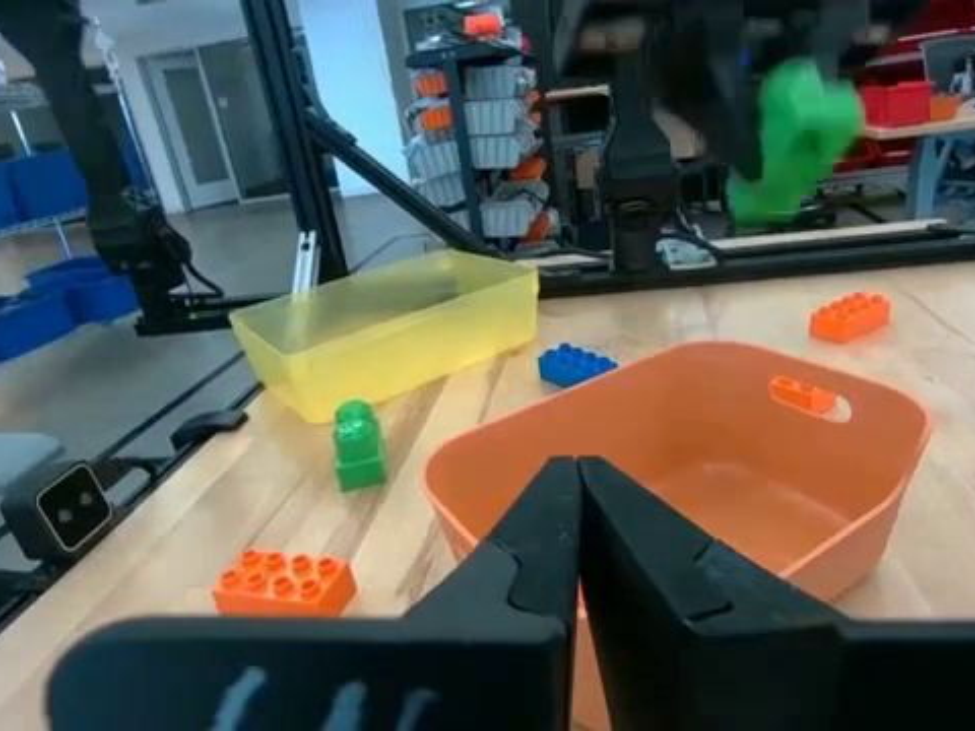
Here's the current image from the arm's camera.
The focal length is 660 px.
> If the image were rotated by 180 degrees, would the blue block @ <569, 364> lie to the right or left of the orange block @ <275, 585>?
left
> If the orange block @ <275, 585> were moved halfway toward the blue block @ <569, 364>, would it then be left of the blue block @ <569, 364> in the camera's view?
yes
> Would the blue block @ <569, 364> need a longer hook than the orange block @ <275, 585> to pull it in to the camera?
yes
